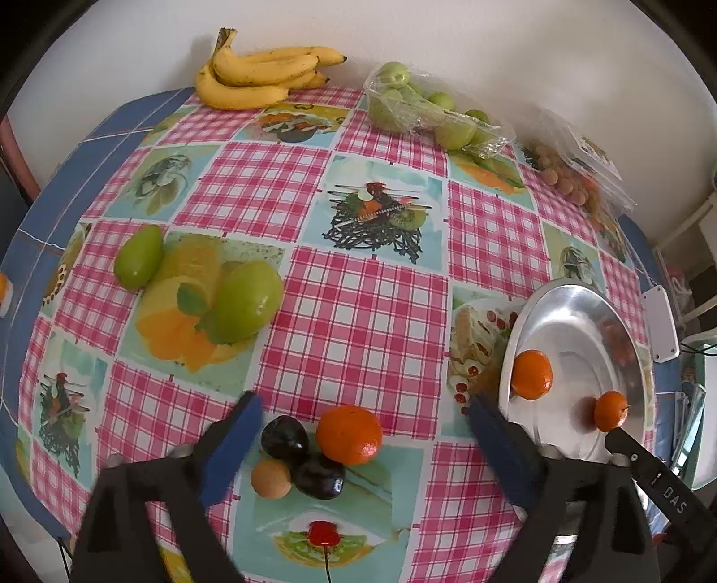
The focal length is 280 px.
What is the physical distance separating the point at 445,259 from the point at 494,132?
185 mm

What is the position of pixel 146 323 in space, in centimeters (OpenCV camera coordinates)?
(-16.7, 0.6, 16.4)

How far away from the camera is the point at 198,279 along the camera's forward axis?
18.4 cm

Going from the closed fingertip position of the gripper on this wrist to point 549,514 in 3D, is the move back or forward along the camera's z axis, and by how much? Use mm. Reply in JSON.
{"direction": "back", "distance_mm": 87}

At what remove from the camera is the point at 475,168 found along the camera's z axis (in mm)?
281

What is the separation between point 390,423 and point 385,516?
65 mm

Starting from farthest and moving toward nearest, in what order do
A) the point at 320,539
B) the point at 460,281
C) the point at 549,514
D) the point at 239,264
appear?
the point at 460,281 → the point at 239,264 → the point at 320,539 → the point at 549,514

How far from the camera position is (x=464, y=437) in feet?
0.564

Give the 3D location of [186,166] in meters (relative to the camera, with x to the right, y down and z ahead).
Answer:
(-0.195, -0.164, 0.223)

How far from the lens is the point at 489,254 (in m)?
0.235

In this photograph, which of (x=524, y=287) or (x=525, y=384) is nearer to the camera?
(x=525, y=384)

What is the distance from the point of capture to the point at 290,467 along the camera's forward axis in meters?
0.136

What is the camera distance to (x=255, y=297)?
15.4cm

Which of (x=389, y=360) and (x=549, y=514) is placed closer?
(x=549, y=514)

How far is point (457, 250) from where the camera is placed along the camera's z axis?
0.752 feet

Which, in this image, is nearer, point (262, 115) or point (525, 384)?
point (525, 384)

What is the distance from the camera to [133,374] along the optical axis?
5.85 inches

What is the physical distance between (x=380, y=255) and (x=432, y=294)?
51 millimetres

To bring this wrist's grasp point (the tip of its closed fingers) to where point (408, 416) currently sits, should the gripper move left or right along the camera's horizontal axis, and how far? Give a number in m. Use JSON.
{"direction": "right", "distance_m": 0.030}

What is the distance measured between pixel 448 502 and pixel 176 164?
410 millimetres

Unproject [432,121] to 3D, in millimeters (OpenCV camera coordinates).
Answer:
(77, -217, 246)

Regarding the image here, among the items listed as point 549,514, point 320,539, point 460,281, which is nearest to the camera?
point 549,514

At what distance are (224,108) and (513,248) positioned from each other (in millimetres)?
410

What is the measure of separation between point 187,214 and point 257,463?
21.5 cm

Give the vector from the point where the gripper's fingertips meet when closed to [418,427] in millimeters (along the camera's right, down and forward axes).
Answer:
(37, 40, 41)

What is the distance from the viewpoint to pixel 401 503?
5.90 inches

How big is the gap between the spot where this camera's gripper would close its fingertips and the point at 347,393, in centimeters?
4.6
